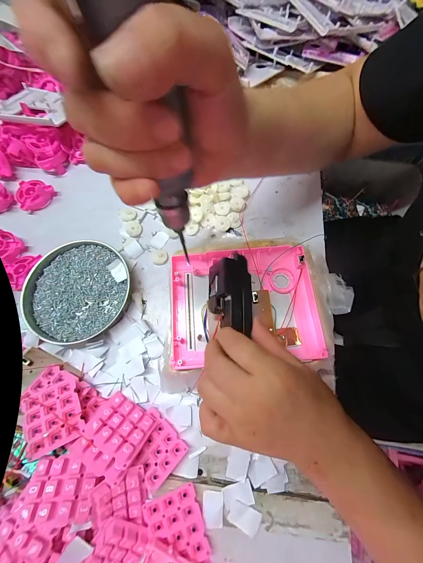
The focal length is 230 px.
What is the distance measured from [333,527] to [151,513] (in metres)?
0.17

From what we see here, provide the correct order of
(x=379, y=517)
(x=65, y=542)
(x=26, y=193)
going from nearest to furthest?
1. (x=379, y=517)
2. (x=65, y=542)
3. (x=26, y=193)

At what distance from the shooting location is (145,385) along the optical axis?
0.27 m

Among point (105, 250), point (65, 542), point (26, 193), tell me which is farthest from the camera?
point (26, 193)

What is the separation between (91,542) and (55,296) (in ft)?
0.83

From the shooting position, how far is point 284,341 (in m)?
0.25

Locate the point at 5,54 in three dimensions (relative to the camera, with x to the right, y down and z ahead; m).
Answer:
(-0.346, -0.383, 0.384)

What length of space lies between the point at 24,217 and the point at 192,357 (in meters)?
0.34

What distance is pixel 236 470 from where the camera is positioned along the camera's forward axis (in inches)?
9.34

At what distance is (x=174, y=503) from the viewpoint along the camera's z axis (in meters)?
0.22

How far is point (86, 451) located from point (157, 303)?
16.7 centimetres

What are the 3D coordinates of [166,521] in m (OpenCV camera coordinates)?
(-0.043, 0.227, 0.215)

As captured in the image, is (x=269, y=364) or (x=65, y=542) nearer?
(x=269, y=364)

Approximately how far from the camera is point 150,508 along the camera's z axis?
0.713 feet

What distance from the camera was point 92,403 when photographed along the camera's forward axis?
25.8 centimetres

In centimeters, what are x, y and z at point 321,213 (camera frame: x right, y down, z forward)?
(16.1, -9.9, 33.3)

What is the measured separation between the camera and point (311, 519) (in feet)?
0.72

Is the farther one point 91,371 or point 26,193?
point 26,193

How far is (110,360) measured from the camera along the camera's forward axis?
28.3 centimetres

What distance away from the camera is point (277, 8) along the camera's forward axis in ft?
1.38

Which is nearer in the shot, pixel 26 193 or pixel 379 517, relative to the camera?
pixel 379 517

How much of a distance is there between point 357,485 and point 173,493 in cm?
16.7

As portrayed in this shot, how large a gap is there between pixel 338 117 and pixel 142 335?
31.7 centimetres
